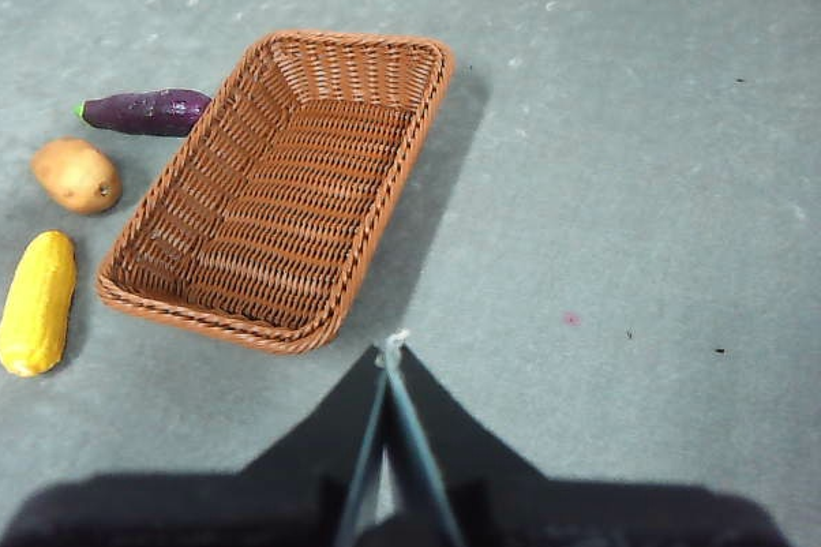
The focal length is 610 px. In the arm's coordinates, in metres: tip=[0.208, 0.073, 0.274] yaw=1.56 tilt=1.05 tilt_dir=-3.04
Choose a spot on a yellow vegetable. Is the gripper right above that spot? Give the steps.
Yellow vegetable: at (38, 302)
Going straight down, the gripper lands: below the picture
Gap right in the picture ≈ -0.317 m
Gap up in the picture ≈ 0.190 m
Picture right, in the arm's axes = (cos(yaw), sin(yaw)) = (cos(1.56), sin(1.56)) = (0.011, 1.000)
Picture up, in the arm's axes = (-sin(yaw), cos(yaw)) = (-1.000, 0.011)
Move = gap right · picture right + gap up · picture up = -0.317 · (0.011, 1.000) + 0.190 · (-1.000, 0.011) = (-0.193, -0.315) m
Target = tip + move = (0.208, 0.073) + (-0.193, -0.315) = (0.015, -0.242) m
Length of the move = √((-0.193)² + (-0.315)²) = 0.369 m
Lined up (within 0.02 m)? 0.369 ≥ 0.02, so no
